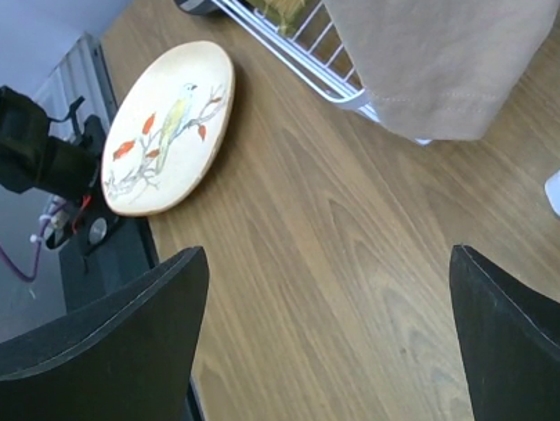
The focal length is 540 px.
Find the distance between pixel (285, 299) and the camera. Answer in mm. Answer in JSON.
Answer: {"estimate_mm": 430}
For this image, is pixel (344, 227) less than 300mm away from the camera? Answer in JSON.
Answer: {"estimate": false}
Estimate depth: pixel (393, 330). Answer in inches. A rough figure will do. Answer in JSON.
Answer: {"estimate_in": 14}
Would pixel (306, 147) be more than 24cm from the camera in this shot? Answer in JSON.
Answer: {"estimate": true}
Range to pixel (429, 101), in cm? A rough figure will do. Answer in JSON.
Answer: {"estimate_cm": 22}
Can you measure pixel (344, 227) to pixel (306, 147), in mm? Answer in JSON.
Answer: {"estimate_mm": 91}
